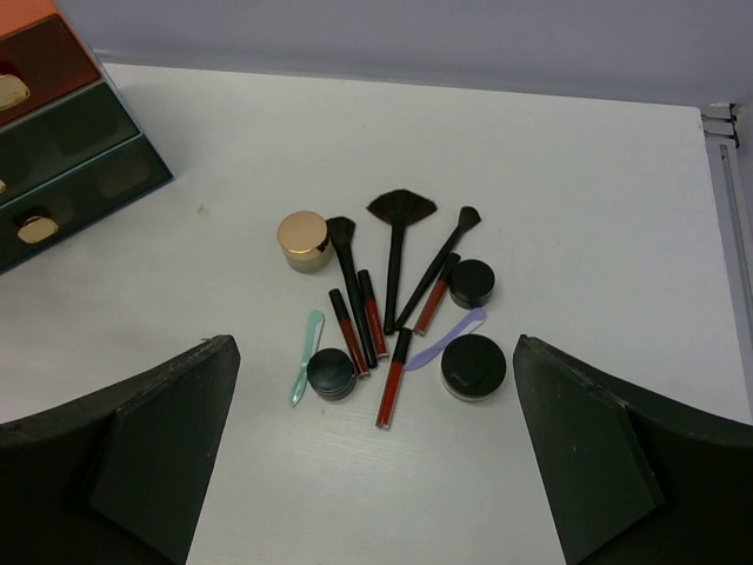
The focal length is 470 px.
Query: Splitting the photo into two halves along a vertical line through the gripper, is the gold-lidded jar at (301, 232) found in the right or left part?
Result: left
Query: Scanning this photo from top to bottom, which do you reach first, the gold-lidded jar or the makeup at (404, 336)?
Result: the gold-lidded jar
